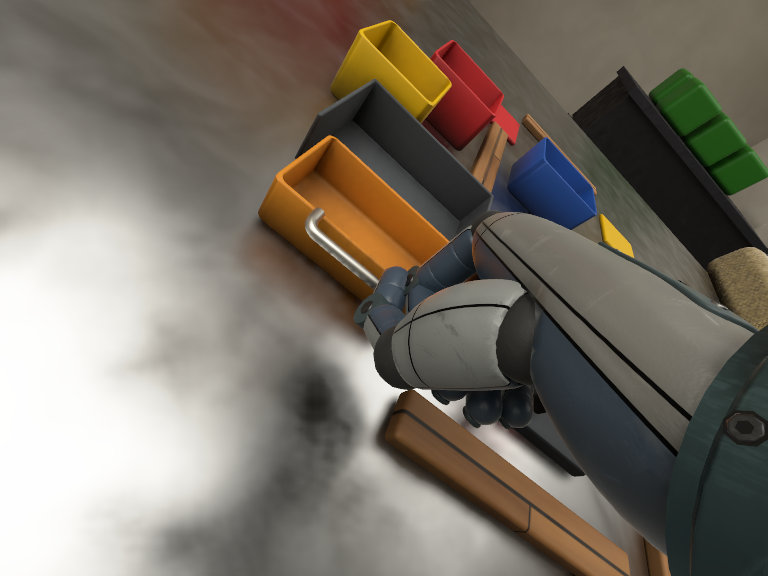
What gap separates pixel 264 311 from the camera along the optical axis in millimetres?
174

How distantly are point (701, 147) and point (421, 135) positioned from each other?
2.201m

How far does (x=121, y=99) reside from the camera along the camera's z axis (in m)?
0.182

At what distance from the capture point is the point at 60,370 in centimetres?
12.1

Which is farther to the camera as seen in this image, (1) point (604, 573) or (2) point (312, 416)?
(1) point (604, 573)

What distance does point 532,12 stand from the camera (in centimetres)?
265.0

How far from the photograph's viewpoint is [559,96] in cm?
293.4

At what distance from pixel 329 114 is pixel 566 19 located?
3.392 metres

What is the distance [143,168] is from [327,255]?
0.330ft

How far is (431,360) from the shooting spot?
0.304ft

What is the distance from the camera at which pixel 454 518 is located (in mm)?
183

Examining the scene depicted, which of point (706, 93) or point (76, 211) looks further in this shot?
point (706, 93)

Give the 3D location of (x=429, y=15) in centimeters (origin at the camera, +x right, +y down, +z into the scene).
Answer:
(7.8, -46.9, 58.8)

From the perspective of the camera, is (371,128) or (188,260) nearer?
(188,260)

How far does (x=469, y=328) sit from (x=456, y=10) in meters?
0.882

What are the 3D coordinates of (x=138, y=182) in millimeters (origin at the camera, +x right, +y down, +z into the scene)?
(-120, -52, 167)

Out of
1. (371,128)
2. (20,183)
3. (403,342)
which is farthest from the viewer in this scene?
(371,128)

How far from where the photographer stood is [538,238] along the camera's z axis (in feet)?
0.301

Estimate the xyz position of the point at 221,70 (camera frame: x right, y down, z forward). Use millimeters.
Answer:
(-112, -150, 235)

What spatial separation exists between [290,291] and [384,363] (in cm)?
9.6

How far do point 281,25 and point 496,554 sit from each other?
42.7cm

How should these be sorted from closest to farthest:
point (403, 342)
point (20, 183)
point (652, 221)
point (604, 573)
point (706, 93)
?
point (403, 342), point (20, 183), point (604, 573), point (652, 221), point (706, 93)

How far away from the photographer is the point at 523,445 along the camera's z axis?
239mm
